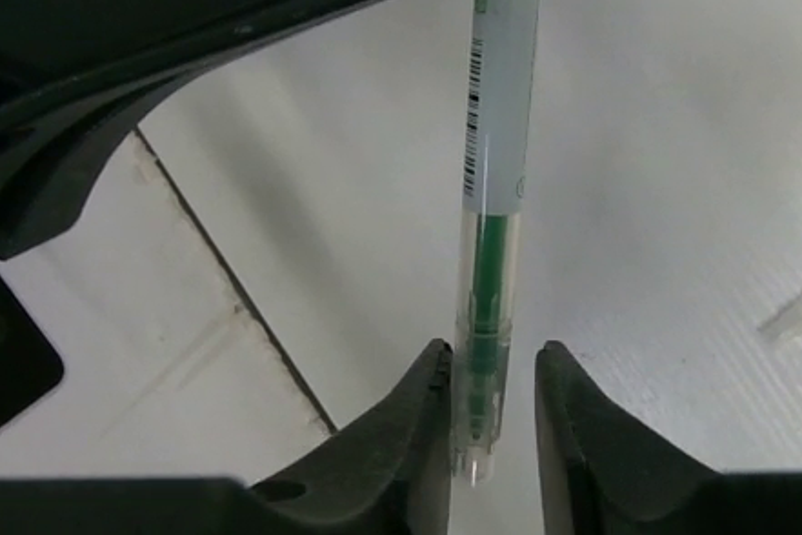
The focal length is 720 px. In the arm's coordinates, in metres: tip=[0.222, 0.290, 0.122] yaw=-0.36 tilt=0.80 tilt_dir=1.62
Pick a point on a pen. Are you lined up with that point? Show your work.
Pen: pixel (504, 80)
Where the gripper would land if lowered vertically: (494, 361)
Error right in the picture ≈ 0.017 m
Error up in the picture ≈ 0.052 m
Picture right, in the arm's axes = (cos(yaw), sin(yaw)) = (cos(-0.36), sin(-0.36)) = (0.936, -0.352)
Picture up, in the arm's axes = (-sin(yaw), cos(yaw)) = (0.352, 0.936)
Move = error right × picture right + error up × picture up = 0.017 × (0.936, -0.352) + 0.052 × (0.352, 0.936) = (0.034, 0.043) m
Goal = tip + move = (0.222, 0.290) + (0.034, 0.043) = (0.256, 0.333) m
Length of the move = √(0.034² + 0.043²) = 0.055 m
Lined up (within 0.02 m)? 0.055 ≥ 0.02, so no
